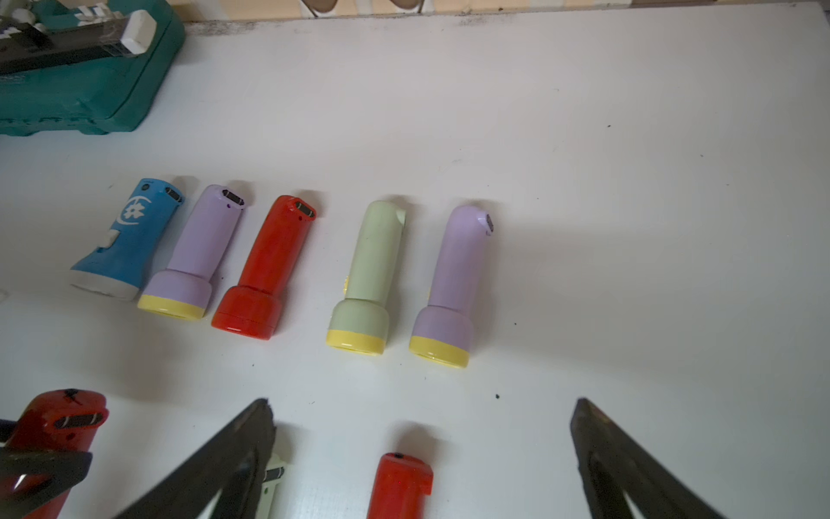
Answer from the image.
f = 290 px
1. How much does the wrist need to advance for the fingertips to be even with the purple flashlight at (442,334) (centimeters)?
~10.1 centimeters
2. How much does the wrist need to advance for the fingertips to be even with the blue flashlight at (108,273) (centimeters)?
~16.9 centimeters
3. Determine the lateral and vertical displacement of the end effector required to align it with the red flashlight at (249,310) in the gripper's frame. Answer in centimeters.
Left: 14.5 centimeters; down: 5.8 centimeters
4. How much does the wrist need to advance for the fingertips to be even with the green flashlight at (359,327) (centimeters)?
~11.2 centimeters
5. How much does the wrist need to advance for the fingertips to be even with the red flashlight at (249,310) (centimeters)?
~13.2 centimeters
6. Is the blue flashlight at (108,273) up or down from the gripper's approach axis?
Down
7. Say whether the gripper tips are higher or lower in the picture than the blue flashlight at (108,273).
Lower
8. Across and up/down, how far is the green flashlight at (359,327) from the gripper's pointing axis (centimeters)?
Left: 4.9 centimeters; down: 5.7 centimeters
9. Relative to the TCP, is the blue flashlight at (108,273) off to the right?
No
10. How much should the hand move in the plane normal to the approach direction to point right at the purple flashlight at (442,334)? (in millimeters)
Right: 13 millimeters; down: 53 millimeters
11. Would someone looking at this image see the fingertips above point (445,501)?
Yes
